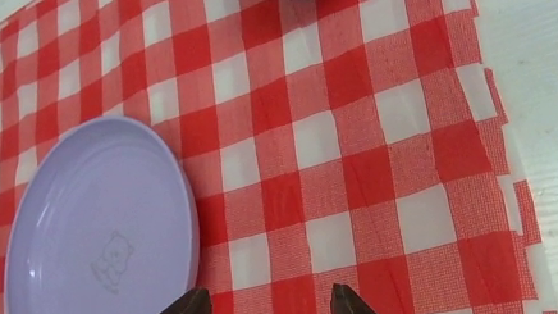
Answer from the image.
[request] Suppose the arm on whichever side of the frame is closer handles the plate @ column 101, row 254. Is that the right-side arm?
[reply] no
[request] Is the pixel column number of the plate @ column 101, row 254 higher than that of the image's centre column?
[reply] no
